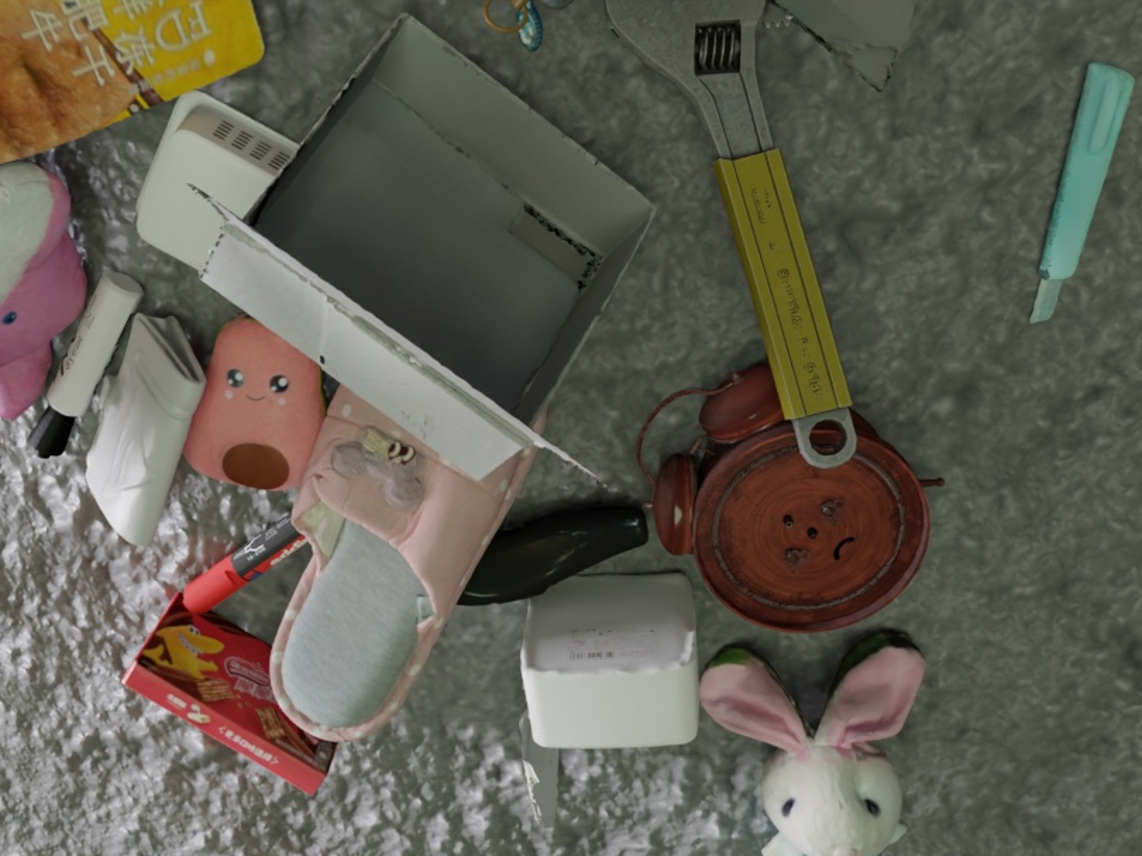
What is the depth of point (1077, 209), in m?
0.627
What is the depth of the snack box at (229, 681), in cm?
79.5
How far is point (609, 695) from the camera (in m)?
0.699
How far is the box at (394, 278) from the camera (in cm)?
52.3
